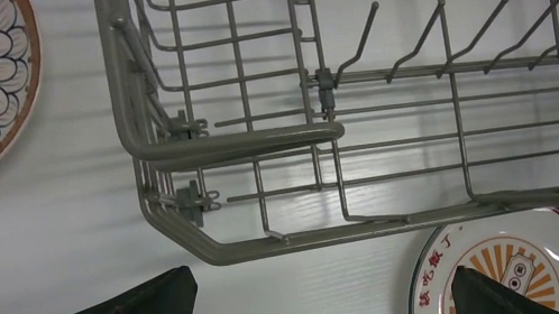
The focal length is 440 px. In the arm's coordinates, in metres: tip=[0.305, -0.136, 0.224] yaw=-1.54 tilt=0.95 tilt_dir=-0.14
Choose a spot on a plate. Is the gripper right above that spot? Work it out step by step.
Plate: pixel (537, 251)
Spot straight below the gripper: (270, 260)
Gap right in the image: about 0.250 m
Gap up in the image: about 0.004 m
Image right, in the arm's axes = (cos(yaw), sin(yaw)) = (cos(-1.54), sin(-1.54)) = (0.031, -1.000)
Image up, in the arm's axes = (-sin(yaw), cos(yaw)) = (1.000, 0.031)
Move = gap right * image right + gap up * image up = 0.250 * (0.031, -1.000) + 0.004 * (1.000, 0.031) = (0.012, -0.250) m
New position = tip + move = (0.305, -0.136) + (0.012, -0.250) = (0.317, -0.386) m
Length of the move = sqrt(0.012^2 + (-0.250)^2) = 0.250 m
Lined up (within 0.02 m)? 0.250 >= 0.02, so no
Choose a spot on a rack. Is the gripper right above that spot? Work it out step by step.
Rack: pixel (175, 145)
Spot straight below the gripper: (270, 260)
Gap right in the image: about -0.046 m
Gap up in the image: about 0.040 m
Image right, in the arm's axes = (cos(yaw), sin(yaw)) = (cos(-1.54), sin(-1.54)) = (0.031, -1.000)
Image up, in the arm's axes = (-sin(yaw), cos(yaw)) = (1.000, 0.031)
Move = gap right * image right + gap up * image up = -0.046 * (0.031, -1.000) + 0.040 * (1.000, 0.031) = (0.039, 0.047) m
New position = tip + move = (0.305, -0.136) + (0.039, 0.047) = (0.344, -0.089) m
Length of the move = sqrt(0.039^2 + 0.047^2) = 0.061 m
Lined up (within 0.02 m)? 0.061 >= 0.02, so no
